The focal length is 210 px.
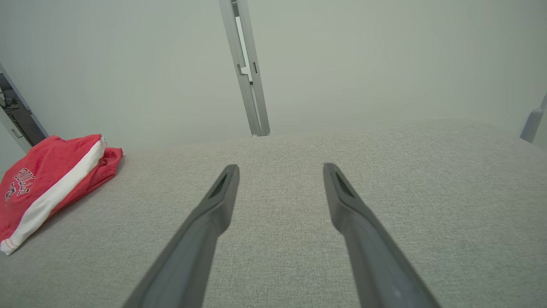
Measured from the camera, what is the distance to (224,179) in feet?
0.320

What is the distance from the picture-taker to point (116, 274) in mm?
237

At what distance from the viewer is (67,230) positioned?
0.314 m

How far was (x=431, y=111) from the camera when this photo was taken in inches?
27.82

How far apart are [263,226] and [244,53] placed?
23.71 inches

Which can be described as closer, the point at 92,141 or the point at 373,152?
the point at 373,152

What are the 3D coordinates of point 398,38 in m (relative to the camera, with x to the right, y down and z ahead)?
(0.373, -0.338, 0.613)

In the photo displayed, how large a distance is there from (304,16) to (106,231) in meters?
0.687

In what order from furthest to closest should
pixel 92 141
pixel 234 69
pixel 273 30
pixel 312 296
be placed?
pixel 234 69 → pixel 273 30 → pixel 92 141 → pixel 312 296

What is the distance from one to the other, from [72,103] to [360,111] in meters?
1.139

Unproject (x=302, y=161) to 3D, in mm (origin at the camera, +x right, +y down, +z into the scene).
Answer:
(51, 15, 363)

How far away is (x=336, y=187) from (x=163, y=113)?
2.871 feet

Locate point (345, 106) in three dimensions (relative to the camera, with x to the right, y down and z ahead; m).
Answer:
(0.250, -0.161, 0.732)

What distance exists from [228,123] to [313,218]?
0.628 m

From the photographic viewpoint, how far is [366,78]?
2.224ft

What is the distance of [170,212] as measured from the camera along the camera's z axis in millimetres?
305

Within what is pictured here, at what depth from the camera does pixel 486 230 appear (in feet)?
0.685

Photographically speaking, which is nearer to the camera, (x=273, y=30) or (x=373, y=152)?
(x=373, y=152)

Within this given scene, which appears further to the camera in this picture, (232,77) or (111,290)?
(232,77)

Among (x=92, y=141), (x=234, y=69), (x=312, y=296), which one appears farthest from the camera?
(x=234, y=69)

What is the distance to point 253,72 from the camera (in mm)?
712

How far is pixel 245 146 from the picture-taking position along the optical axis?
453 mm

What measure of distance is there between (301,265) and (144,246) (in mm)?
197
